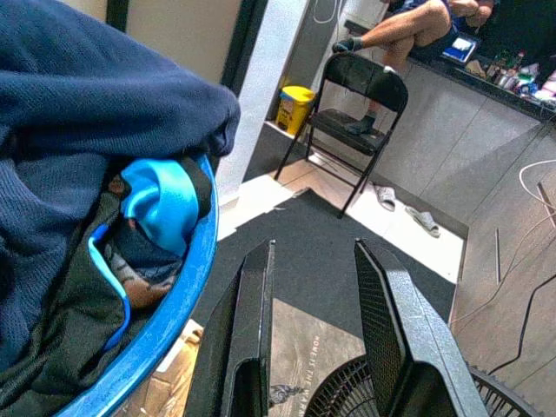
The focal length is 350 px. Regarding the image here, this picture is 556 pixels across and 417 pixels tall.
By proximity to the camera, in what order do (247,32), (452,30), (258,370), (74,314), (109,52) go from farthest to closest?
(452,30)
(247,32)
(109,52)
(74,314)
(258,370)

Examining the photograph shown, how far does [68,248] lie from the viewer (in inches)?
5.71

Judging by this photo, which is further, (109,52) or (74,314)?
(109,52)

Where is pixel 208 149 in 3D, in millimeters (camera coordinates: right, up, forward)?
(-47, 37, 239)

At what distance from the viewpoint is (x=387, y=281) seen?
8.3cm

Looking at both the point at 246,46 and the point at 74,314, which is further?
the point at 246,46

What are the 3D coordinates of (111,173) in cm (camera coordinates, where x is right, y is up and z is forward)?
(-8.6, 1.6, 18.0)

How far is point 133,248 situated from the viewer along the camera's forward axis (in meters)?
0.17

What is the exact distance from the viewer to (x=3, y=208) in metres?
0.12

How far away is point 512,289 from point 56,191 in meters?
1.18

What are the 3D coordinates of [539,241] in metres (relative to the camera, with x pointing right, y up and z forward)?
(0.777, -0.110, 1.039)

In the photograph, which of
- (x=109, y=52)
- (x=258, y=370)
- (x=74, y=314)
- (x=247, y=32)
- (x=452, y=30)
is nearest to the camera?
(x=258, y=370)

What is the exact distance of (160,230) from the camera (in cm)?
17.4

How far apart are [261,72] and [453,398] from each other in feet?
3.57

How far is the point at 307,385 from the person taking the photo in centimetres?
92.3

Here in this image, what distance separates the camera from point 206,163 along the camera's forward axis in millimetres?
227

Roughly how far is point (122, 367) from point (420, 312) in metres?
0.11

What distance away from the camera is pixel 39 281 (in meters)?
0.14

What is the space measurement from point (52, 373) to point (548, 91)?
2272mm

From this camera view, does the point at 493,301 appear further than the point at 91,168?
Yes

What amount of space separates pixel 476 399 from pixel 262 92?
1129mm

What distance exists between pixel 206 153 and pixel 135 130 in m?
0.06

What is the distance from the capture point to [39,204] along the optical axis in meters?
0.14
